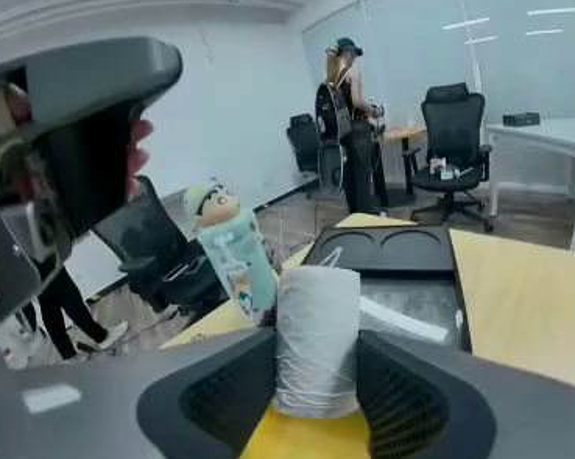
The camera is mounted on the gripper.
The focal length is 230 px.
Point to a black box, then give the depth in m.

(396, 251), 0.26m

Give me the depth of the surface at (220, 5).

2.08m

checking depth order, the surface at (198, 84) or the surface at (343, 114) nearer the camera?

the surface at (343, 114)

